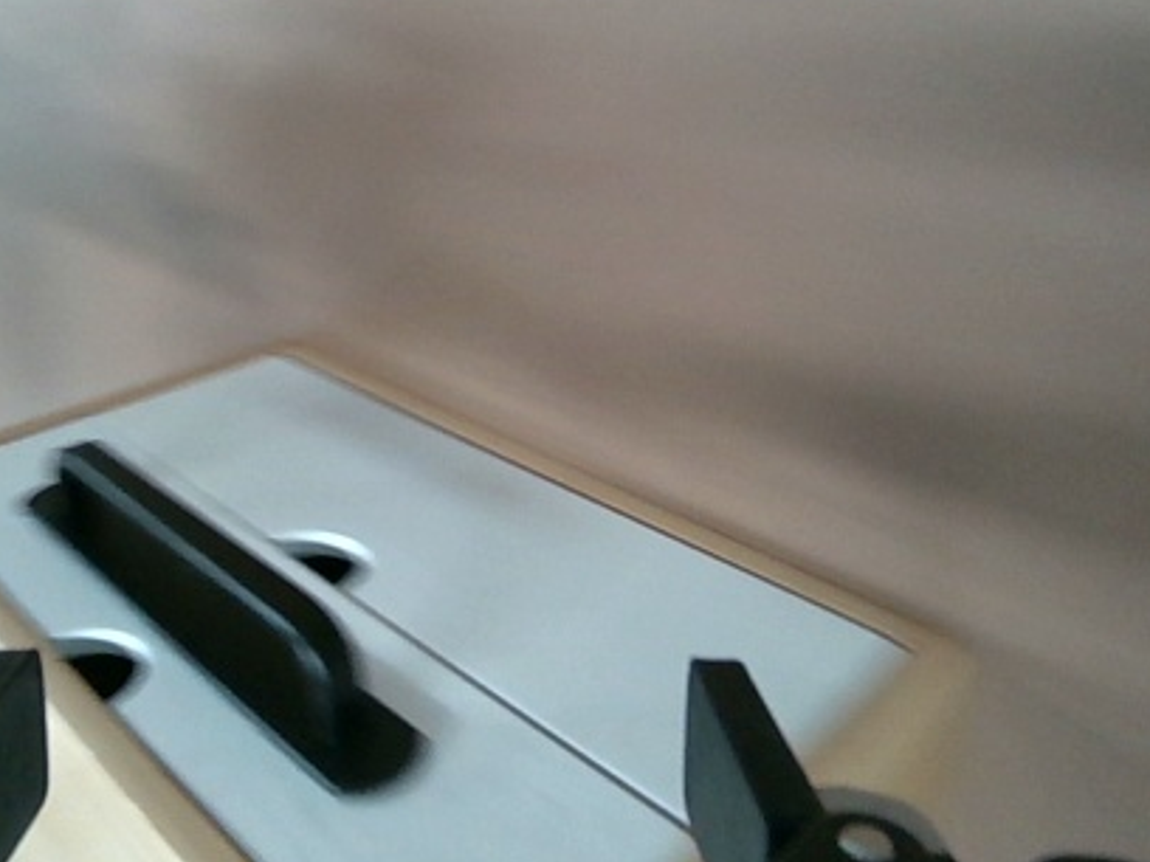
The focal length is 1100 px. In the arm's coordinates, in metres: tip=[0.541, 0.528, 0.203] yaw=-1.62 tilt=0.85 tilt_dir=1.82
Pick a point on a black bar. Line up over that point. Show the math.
Black bar: pixel (218, 607)
Where the gripper would land: (954, 331)
Offset right in the image ≈ -0.119 m
Offset up in the image ≈ -0.069 m
Image right, in the arm's axes = (cos(yaw), sin(yaw)) = (cos(-1.62), sin(-1.62)) = (-0.049, -0.999)
Image up, in the arm's axes = (-sin(yaw), cos(yaw)) = (0.999, -0.049)
Move = offset right × image right + offset up × image up = -0.119 × (-0.049, -0.999) + (-0.069) × (0.999, -0.049) = (-0.063, 0.122) m
Target = tip + move = (0.541, 0.528) + (-0.063, 0.122) = (0.478, 0.650) m
Distance to move = √((-0.063)² + 0.122²) = 0.137 m
Lined up already (within 0.02 m)? 0.137 ≥ 0.02, so no
